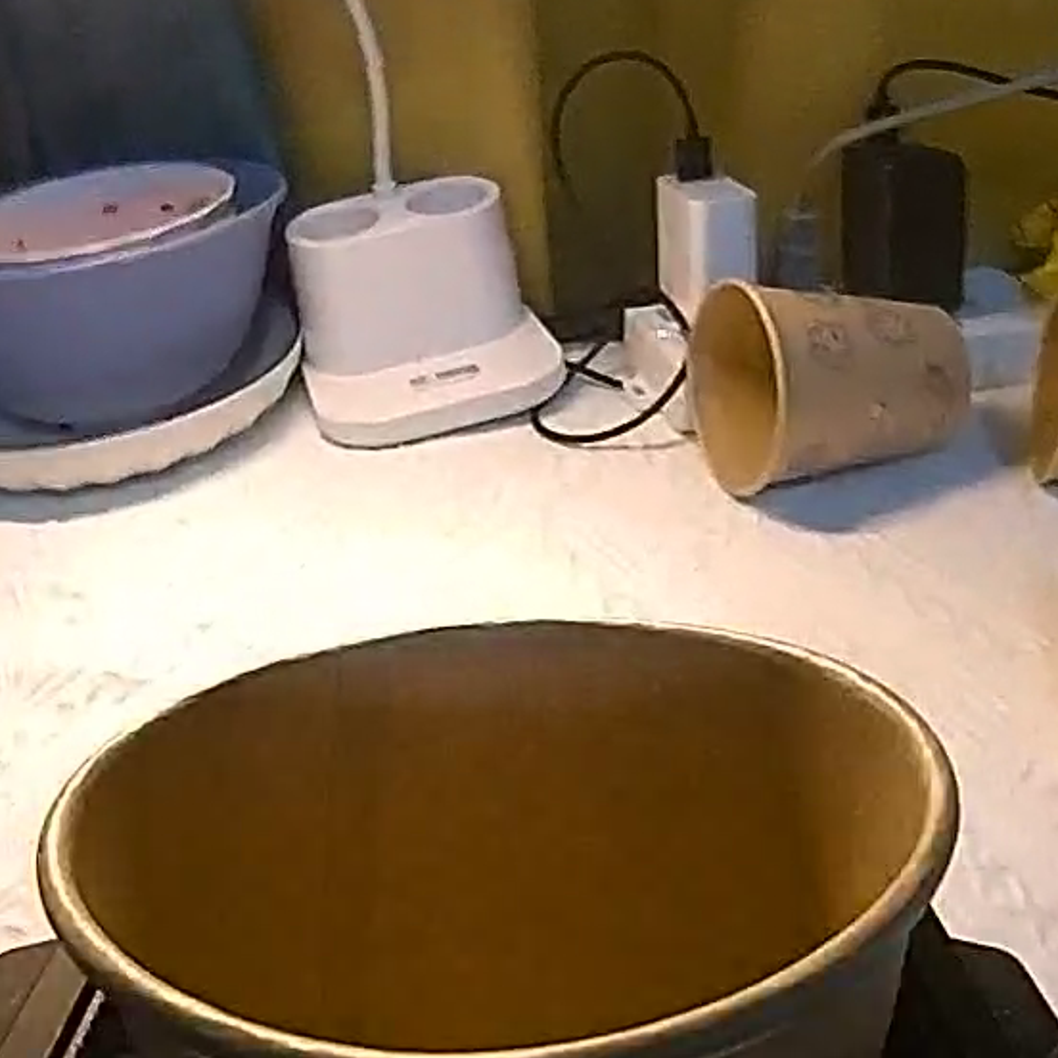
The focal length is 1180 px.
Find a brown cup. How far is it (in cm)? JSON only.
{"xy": [809, 382], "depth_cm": 35.9}
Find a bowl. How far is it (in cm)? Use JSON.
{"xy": [108, 338], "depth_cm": 40.9}
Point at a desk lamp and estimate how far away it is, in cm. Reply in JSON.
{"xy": [426, 338], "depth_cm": 47.4}
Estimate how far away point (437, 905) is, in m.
0.118
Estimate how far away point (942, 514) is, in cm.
37.6
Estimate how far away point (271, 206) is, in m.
0.432
